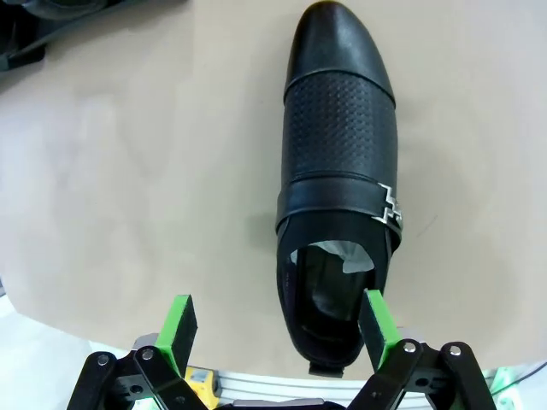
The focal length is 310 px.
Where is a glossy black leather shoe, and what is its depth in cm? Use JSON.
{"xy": [338, 226], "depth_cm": 17.7}
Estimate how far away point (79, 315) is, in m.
0.376
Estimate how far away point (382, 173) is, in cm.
19.2
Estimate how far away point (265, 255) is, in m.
0.289
